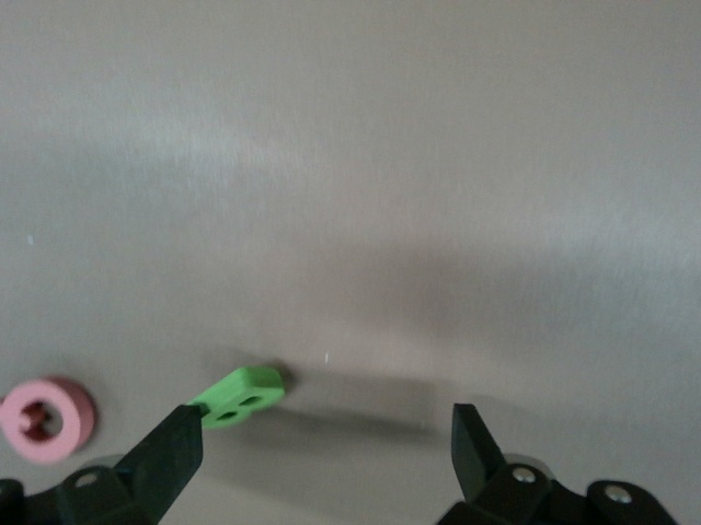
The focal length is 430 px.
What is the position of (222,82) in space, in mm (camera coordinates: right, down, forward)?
(-48, -67, 154)

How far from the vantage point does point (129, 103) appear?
6.18 inches

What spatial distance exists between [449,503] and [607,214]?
0.12 meters

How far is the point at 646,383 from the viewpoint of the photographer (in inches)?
6.04

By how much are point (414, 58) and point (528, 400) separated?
0.430 feet

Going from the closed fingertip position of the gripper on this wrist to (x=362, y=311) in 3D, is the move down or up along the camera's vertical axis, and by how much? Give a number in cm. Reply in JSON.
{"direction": "up", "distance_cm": 4.6}

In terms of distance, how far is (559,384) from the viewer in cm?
15.5

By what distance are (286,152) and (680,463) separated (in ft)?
0.60

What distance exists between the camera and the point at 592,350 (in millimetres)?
154

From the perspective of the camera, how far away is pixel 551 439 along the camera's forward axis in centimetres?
15.7

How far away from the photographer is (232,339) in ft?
0.53

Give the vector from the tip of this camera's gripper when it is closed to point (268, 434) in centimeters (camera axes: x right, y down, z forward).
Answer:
(-2.3, 0.3, 0.1)

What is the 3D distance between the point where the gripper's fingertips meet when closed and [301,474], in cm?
2.1

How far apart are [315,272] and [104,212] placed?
8.5 cm

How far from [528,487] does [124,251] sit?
0.510 feet

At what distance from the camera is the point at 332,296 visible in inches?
6.23

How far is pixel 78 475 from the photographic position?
0.341 feet

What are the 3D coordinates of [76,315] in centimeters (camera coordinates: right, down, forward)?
(-11.0, 1.9, 16.6)

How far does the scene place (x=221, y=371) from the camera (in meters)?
0.16

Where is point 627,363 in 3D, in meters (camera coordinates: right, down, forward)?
(0.099, 0.035, 0.153)

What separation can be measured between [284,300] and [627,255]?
125 millimetres

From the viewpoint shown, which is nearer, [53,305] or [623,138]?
[623,138]

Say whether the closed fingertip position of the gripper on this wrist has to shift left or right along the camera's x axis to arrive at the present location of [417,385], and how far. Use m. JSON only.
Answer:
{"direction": "right", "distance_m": 0.034}
